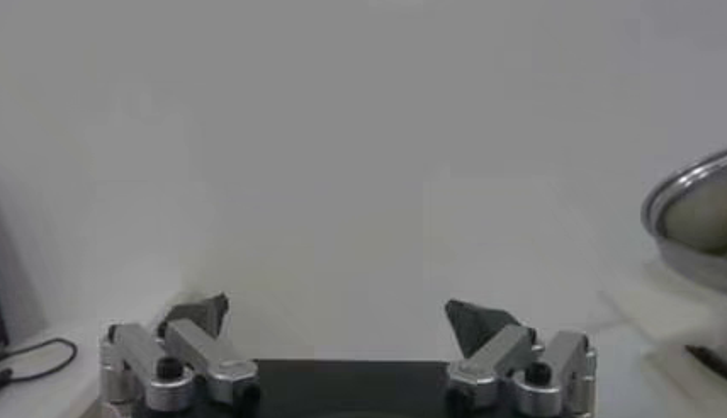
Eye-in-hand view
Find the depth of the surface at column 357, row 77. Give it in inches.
25.4 in
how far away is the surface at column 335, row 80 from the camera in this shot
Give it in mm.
647 mm
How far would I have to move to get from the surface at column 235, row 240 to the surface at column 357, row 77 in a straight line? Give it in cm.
25.3 cm
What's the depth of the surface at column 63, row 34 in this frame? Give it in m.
0.655 m
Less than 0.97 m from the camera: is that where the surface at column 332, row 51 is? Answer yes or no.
yes
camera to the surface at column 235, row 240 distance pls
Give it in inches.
27.5 in
